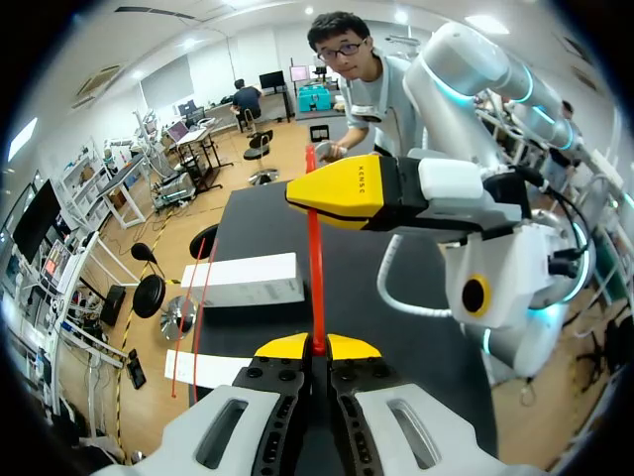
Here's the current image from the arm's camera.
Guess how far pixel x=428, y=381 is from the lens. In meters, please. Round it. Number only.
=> 0.33
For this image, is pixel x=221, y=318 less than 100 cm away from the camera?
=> yes
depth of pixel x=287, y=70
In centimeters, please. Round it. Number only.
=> 329
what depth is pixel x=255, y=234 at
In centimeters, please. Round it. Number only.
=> 64
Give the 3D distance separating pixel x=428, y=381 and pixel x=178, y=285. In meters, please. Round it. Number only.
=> 1.84
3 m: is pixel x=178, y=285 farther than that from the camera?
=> no
